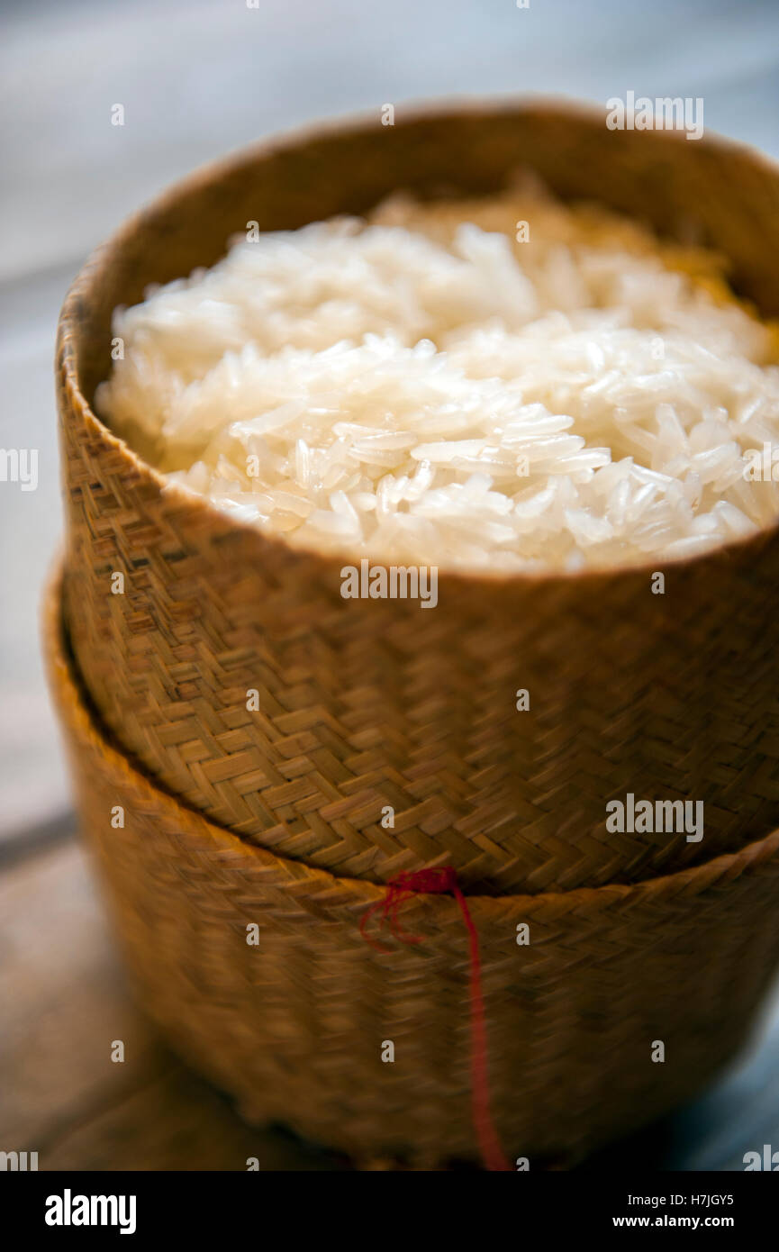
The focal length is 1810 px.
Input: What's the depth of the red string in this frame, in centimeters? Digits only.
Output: 27.5
